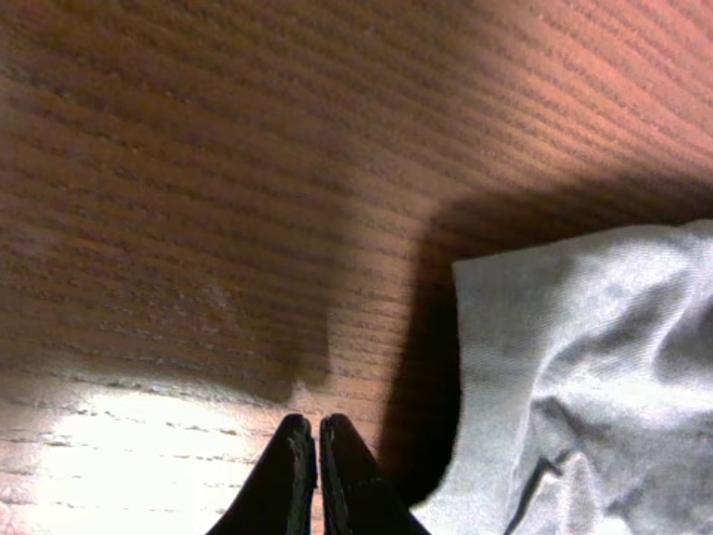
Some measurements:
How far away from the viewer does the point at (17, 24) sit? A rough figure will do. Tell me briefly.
6 cm.
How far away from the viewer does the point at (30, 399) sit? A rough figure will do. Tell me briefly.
8 cm.
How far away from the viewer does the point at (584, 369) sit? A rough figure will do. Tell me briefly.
13 cm.
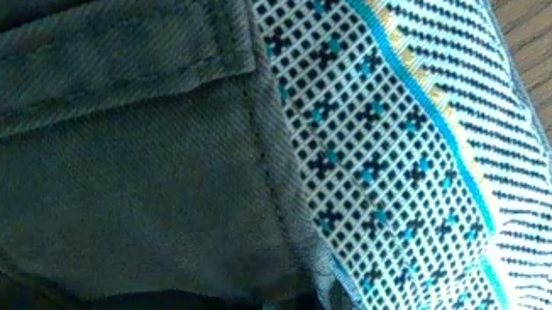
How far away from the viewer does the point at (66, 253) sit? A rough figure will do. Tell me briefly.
8 cm.
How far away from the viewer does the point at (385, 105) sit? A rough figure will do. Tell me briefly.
8 cm.
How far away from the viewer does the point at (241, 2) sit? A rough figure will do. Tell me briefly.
7 cm.
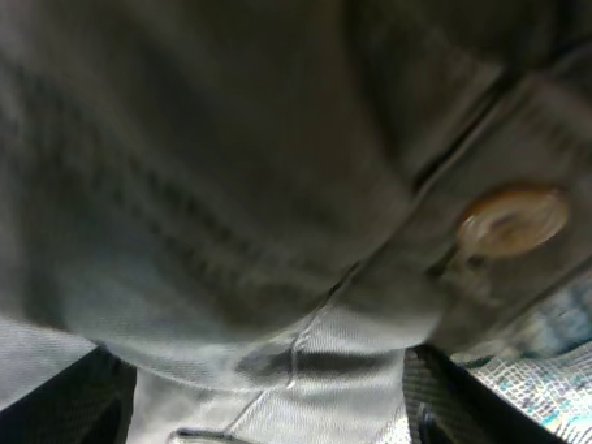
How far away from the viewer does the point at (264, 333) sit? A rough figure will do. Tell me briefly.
10 cm.
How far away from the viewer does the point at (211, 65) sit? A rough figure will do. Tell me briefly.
7 cm.
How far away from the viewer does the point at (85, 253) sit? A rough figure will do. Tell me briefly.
9 cm.
